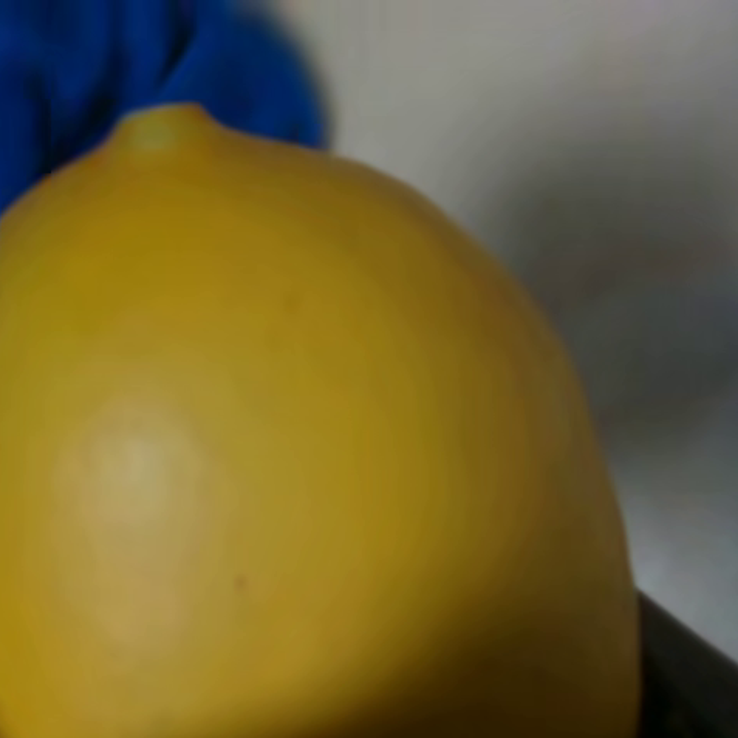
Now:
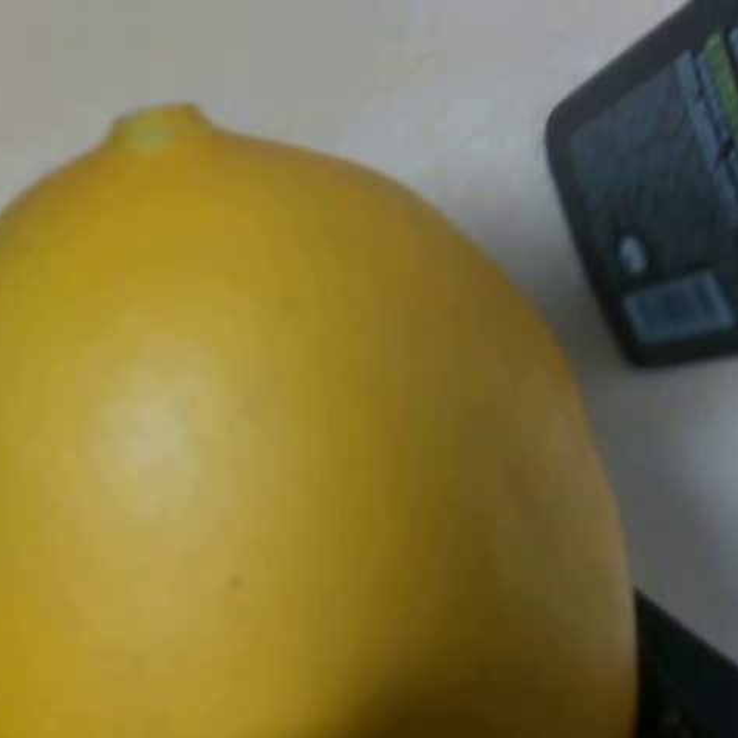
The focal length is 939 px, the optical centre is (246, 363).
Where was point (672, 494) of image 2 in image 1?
out of view
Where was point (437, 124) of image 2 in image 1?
out of view
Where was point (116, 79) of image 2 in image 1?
out of view
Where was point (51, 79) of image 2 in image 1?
out of view
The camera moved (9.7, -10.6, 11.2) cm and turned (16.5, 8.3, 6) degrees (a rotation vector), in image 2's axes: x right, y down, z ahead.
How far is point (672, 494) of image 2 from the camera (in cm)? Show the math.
In image 1: out of view, so can't triangulate
Depth by eye ≈ 20.6 cm
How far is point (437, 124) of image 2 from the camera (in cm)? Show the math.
In image 1: out of view, so can't triangulate
Depth by eye ≈ 21.8 cm
